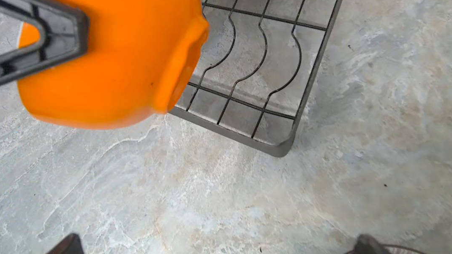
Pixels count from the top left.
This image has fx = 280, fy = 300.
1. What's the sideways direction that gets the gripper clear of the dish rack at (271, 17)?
left
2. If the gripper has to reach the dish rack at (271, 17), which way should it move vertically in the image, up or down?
up
